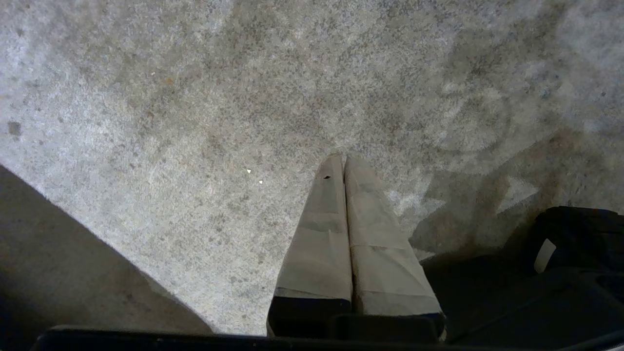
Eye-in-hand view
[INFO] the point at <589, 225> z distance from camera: 35.3 centimeters
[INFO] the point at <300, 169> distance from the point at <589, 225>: 35.0 centimeters
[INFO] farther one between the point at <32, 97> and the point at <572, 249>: the point at <32, 97>
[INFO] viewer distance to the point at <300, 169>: 45.4 centimeters
